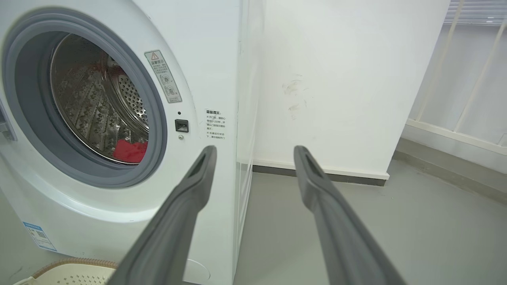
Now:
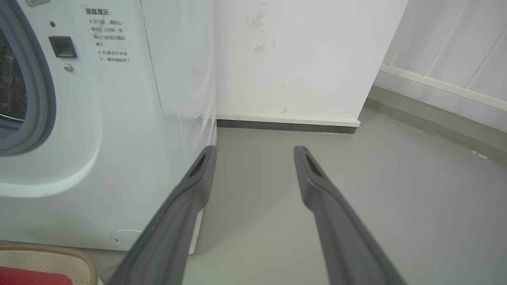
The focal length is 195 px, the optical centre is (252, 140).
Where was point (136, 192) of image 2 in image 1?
[201, 225]
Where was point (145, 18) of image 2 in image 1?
[238, 116]
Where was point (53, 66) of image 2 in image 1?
[171, 135]
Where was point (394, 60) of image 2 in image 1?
[421, 115]
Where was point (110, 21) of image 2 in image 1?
[219, 117]
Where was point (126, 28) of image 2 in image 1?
[227, 121]
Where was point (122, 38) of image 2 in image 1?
[223, 126]
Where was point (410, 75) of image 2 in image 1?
[438, 130]
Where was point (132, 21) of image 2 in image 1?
[231, 118]
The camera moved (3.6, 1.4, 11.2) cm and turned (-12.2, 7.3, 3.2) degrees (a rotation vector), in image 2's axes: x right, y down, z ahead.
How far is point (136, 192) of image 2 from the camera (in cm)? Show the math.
Match in image 1: (201, 225)
Lens distortion: small
Without the rotation = (201, 225) rotated by (12.2, -7.3, -3.2) degrees = (182, 185)
Disparity in x = 182 − 136 = 46 px
Pixels from centre = 182 − 252 = -70 px
Depth = (focal length × move right − pixels from centre × move ahead) ÷ disparity = (195 × 3.6 − (-70) × 11.2) ÷ 46 = (702 − (-784)) ÷ 46 = 1486 ÷ 46 = 32.3 cm
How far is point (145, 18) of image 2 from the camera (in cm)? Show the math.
Match in image 1: (238, 116)
Lens distortion: small
Without the rotation = (238, 116) rotated by (12.2, -7.3, -3.2) degrees = (209, 73)
Disparity in x = 209 − 145 = 64 px
Pixels from centre = 209 − 252 = -43 px
Depth = (focal length × move right − pixels from centre × move ahead) ÷ disparity = (195 × 3.6 − (-43) × 11.2) ÷ 64 = (702 − (-481.6)) ÷ 64 = 1183.6 ÷ 64 = 18.5 cm
